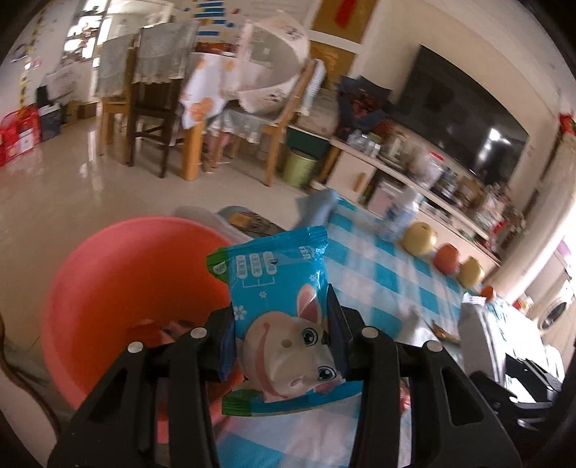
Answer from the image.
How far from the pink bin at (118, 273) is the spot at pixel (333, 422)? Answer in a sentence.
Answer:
They're about 29 centimetres apart.
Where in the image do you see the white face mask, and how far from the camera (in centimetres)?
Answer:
I can't spot any white face mask.
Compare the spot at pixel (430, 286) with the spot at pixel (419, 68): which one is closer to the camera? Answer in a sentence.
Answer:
That would be the spot at pixel (430, 286).
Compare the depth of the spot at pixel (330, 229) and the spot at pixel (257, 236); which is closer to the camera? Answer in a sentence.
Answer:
It's the spot at pixel (330, 229).
